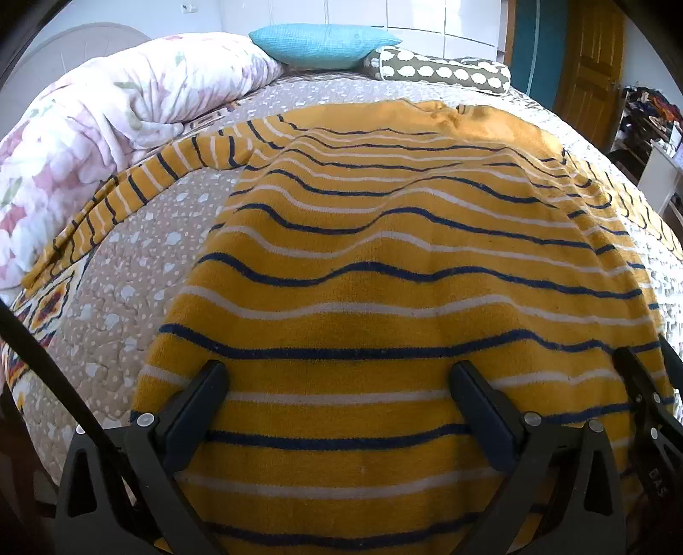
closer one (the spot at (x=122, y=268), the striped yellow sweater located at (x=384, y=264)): the striped yellow sweater located at (x=384, y=264)
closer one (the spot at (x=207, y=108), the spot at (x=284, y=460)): the spot at (x=284, y=460)
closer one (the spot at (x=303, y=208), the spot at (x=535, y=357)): the spot at (x=535, y=357)
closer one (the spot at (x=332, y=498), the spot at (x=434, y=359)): the spot at (x=332, y=498)
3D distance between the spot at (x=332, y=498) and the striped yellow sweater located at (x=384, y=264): 10.2 cm
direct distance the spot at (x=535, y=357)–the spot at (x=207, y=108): 67.4 cm
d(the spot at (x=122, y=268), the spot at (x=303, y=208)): 15.5 cm
